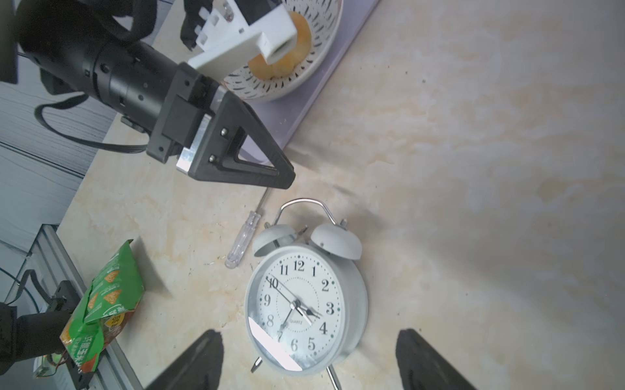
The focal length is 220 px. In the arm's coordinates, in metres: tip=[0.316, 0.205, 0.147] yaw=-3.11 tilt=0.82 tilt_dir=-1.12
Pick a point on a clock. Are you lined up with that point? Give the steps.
Clock: pixel (307, 302)
Spot straight below the gripper: (361, 301)
Error right in the image ~ -0.041 m
Error up in the image ~ -0.001 m
Image right, in the arm's axes = (cos(yaw), sin(yaw)) = (cos(-3.11), sin(-3.11)) = (-1.000, -0.032)
Image up, in the arm's axes = (-sin(yaw), cos(yaw)) = (0.032, -1.000)
Move = error right * image right + error up * image up = -0.041 * (-1.000, -0.032) + (-0.001) * (0.032, -1.000) = (0.041, 0.002) m
Goal = tip + move = (0.316, 0.205) + (0.041, 0.002) = (0.357, 0.207) m
Length of the move = sqrt(0.041**2 + 0.002**2) = 0.041 m
Lined up (within 0.02 m)? 0.041 >= 0.02, so no
